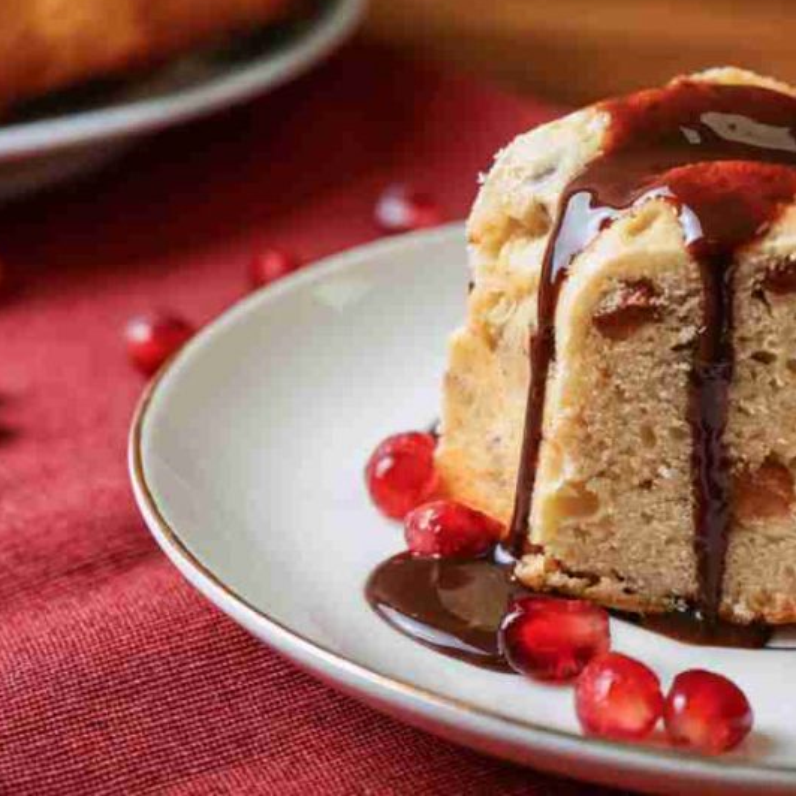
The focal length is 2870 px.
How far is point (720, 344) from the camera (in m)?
0.34
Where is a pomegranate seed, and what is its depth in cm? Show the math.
Position in the image: (552, 635)
Edges: (497, 641), (608, 630)
Apparent size = √((608 - 497)² + (641 - 630)²) = 112 px
Physical size ≈ 1.3 cm
Depth = focal length · physical size / apparent size = 2870 · 1.3 / 112 = 33.3 cm
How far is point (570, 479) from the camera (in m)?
0.35
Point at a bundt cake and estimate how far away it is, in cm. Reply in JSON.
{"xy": [753, 377], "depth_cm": 34.3}
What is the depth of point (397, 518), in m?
0.37
